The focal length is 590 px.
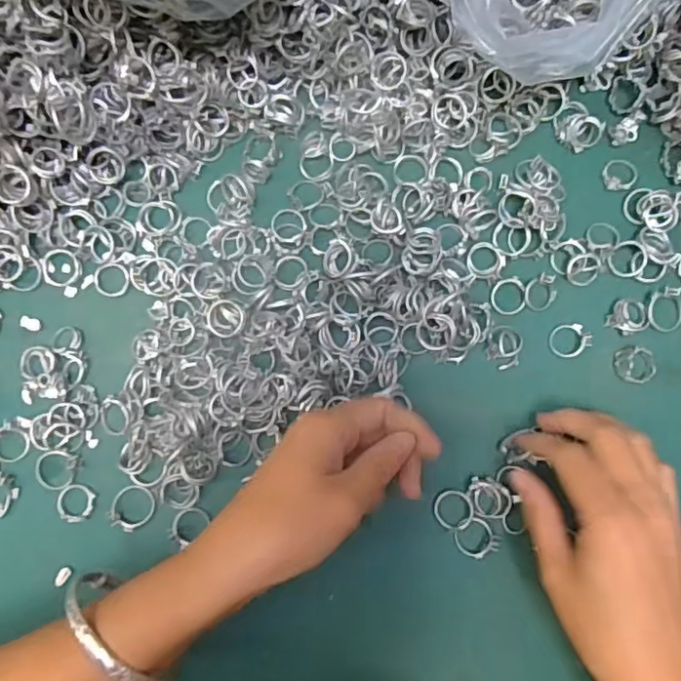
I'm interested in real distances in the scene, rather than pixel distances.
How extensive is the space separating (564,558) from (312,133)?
0.275 m

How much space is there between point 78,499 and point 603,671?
0.281 meters

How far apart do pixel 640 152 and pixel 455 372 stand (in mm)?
185

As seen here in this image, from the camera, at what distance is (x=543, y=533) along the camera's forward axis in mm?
289

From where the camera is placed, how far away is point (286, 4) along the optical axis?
0.322 m

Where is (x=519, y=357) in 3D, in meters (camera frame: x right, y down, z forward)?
(0.106, 0.010, 0.351)

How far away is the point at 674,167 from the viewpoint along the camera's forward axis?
36.6 centimetres

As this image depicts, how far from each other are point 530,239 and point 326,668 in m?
0.272

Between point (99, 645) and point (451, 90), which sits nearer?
point (99, 645)

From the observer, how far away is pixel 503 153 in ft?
1.201

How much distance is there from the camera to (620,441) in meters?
0.291

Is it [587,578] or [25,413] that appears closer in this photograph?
[587,578]

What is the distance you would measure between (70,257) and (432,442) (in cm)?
24.2

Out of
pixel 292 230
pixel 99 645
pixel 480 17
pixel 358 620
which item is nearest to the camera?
pixel 99 645

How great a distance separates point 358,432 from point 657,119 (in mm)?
277

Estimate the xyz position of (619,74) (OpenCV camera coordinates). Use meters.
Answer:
(0.175, -0.167, 0.371)

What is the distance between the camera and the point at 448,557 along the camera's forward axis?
1.090 feet

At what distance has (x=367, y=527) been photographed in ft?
1.108

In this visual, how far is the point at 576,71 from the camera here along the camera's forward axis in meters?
0.319

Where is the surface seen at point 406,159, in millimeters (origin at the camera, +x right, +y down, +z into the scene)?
(41, -113, 370)

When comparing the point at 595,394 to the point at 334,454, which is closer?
the point at 334,454

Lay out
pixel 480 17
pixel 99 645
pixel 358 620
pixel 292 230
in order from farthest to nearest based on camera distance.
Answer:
pixel 292 230 → pixel 358 620 → pixel 480 17 → pixel 99 645

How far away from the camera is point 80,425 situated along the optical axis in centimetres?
34.3
